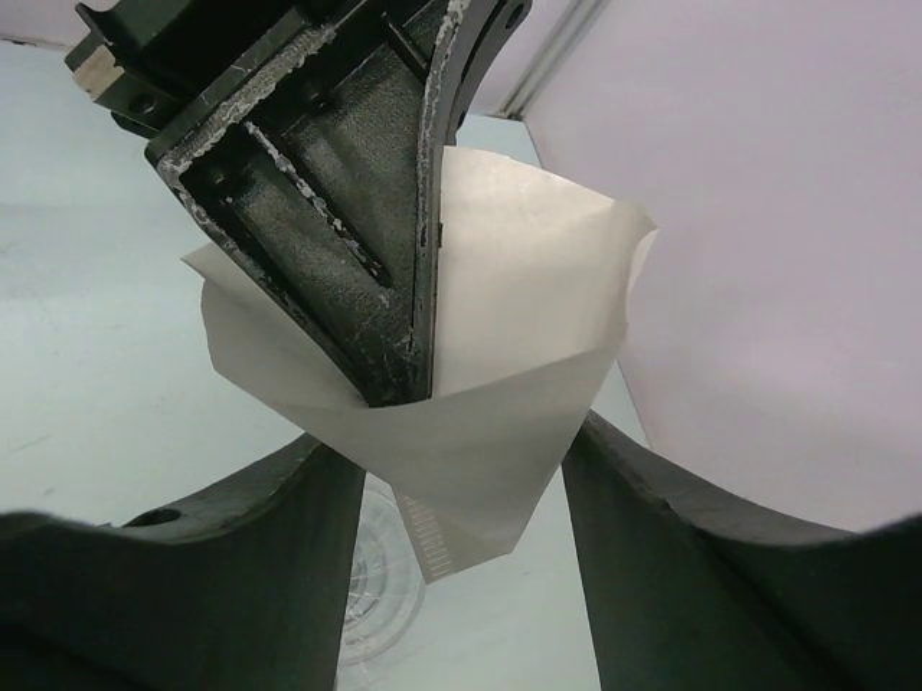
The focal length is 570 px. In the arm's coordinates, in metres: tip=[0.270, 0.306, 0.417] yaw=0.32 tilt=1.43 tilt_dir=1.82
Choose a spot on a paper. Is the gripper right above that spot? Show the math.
Paper: pixel (542, 255)
Going straight down, the gripper lands at: (462, 412)
Offset right in the picture ≈ 0.002 m
Offset up in the picture ≈ 0.027 m
Picture right, in the arm's axes = (cos(yaw), sin(yaw)) = (cos(0.32), sin(0.32)) = (0.949, 0.315)
Picture up, in the arm's axes = (-sin(yaw), cos(yaw)) = (-0.315, 0.949)
Move = offset right × picture right + offset up × picture up = 0.002 × (0.949, 0.315) + 0.027 × (-0.315, 0.949) = (-0.007, 0.026) m
Goal = tip + move = (0.270, 0.306) + (-0.007, 0.026) = (0.263, 0.332) m
Length of the move = √((-0.007)² + 0.026²) = 0.027 m
Lined up (within 0.02 m)? 0.027 ≥ 0.02, so no
